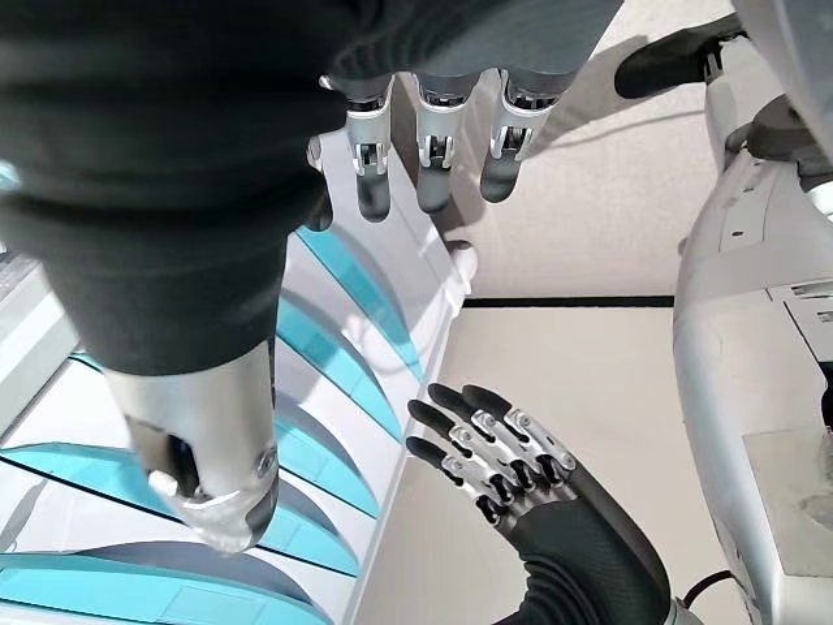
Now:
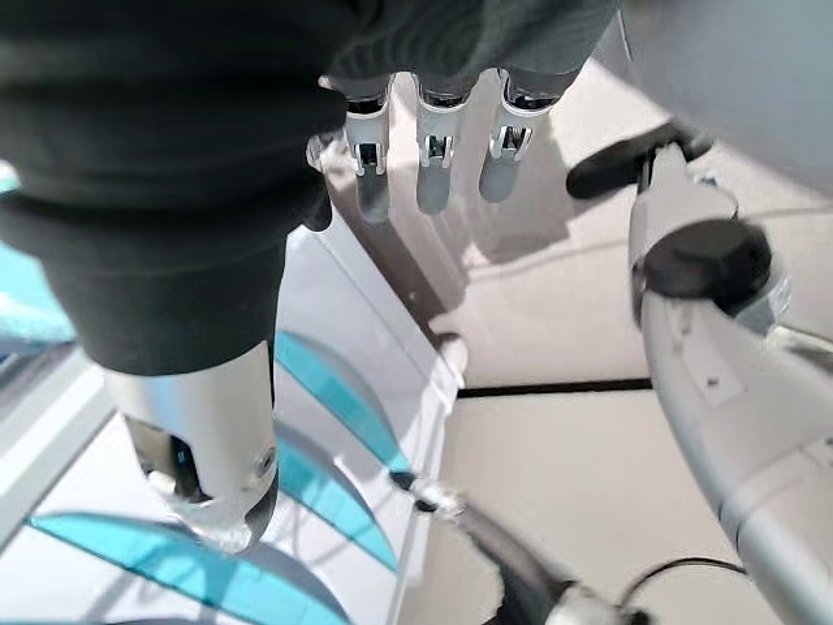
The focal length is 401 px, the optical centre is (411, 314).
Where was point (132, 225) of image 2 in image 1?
on the gripper
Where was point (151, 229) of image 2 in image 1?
on the gripper
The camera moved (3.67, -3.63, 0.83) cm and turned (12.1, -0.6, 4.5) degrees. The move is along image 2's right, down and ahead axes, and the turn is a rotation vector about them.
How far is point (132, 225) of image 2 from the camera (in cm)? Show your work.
Same point in image 1: it moves with the camera, so can't triangulate
Estimated depth ≈ 4.7 cm
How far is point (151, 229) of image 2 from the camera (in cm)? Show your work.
Same point in image 1: it moves with the camera, so can't triangulate
Estimated depth ≈ 4.7 cm
